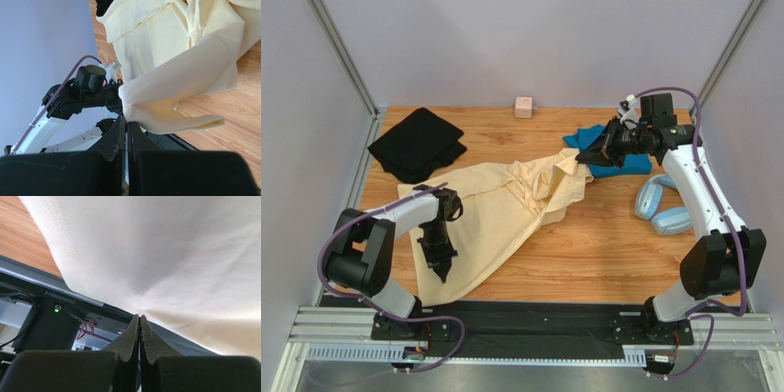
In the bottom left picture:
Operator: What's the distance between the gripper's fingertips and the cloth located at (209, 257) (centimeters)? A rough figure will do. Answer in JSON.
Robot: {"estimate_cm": 8}
